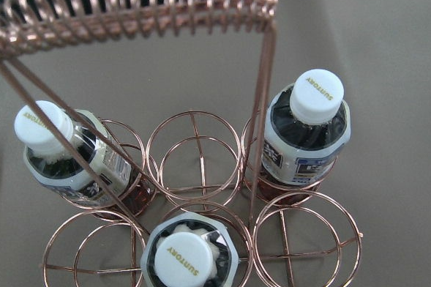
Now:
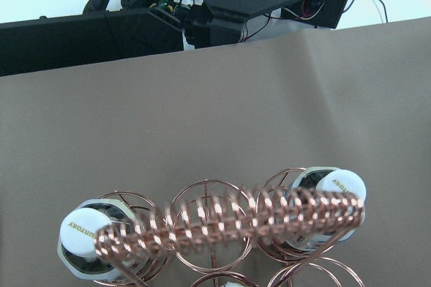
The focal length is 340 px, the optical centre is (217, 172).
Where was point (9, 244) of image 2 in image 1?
[8, 183]
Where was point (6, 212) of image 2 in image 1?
[8, 153]
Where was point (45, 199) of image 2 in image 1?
hidden
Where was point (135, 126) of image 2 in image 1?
[136, 73]
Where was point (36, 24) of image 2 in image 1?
out of view
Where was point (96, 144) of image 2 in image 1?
[97, 90]
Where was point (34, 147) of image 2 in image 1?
[38, 92]
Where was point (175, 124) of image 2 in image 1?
[176, 72]
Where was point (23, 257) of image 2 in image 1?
[19, 195]
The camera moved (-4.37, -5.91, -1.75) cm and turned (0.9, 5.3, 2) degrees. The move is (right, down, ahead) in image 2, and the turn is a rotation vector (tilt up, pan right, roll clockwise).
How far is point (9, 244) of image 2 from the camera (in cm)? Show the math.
Match in image 1: (8, 183)
Lens distortion: small
With the camera's turn undone = (8, 183) rotated by (-0.9, -5.3, -2) degrees = (-38, 198)
Parallax in x = -38 - 9 = -47 px
Pixels from centre = -38 - 217 = -255 px
Depth = (focal length · move right - pixels from centre · move ahead) / parallax = (340 · (-4.37) - (-255) · (-1.75)) / (-47) = (-1485.8 - 446.25) / (-47) = -1932.05 / (-47) = 41.1 cm
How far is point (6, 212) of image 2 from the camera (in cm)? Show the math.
Match in image 1: (8, 153)
Lens distortion: small
With the camera's turn undone = (8, 153) rotated by (-0.9, -5.3, -2) degrees = (-38, 166)
Parallax in y = 166 - 212 = -46 px
Pixels from centre = 166 - 172 = -6 px
Depth = (focal length · move down - pixels from centre · move ahead) / parallax = (340 · (-5.91) - (-6) · (-1.75)) / (-46) = (-2009.4 - 10.5) / (-46) = -2019.9 / (-46) = 43.9 cm
